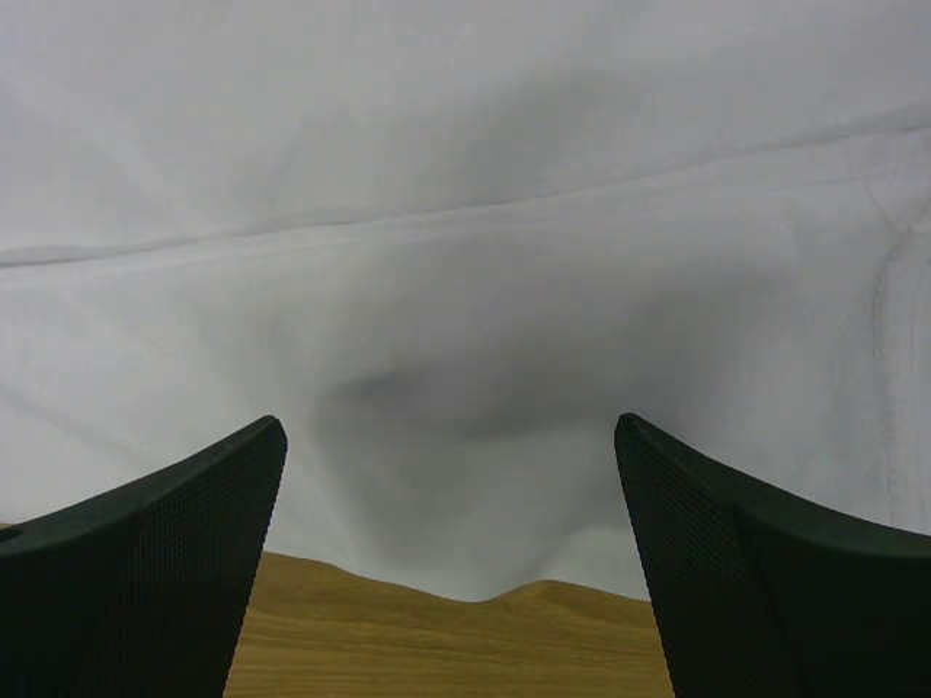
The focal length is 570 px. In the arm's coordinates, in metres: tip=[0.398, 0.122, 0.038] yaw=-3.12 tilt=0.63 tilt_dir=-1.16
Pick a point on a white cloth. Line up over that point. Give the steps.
White cloth: at (444, 236)
Spot straight below the gripper: (469, 396)
Offset right in the image ≈ -0.006 m
Offset up in the image ≈ 0.047 m
Image right, in the arm's axes = (cos(yaw), sin(yaw)) = (cos(-3.12), sin(-3.12)) = (-1.000, -0.022)
Image up, in the arm's axes = (-sin(yaw), cos(yaw)) = (0.022, -1.000)
Move = offset right * image right + offset up * image up = -0.006 * (-1.000, -0.022) + 0.047 * (0.022, -1.000) = (0.007, -0.047) m
Goal = tip + move = (0.398, 0.122) + (0.007, -0.047) = (0.405, 0.075) m
Length of the move = sqrt(0.007^2 + (-0.047)^2) = 0.048 m
Lined up already (within 0.02 m)? 0.048 >= 0.02, so no
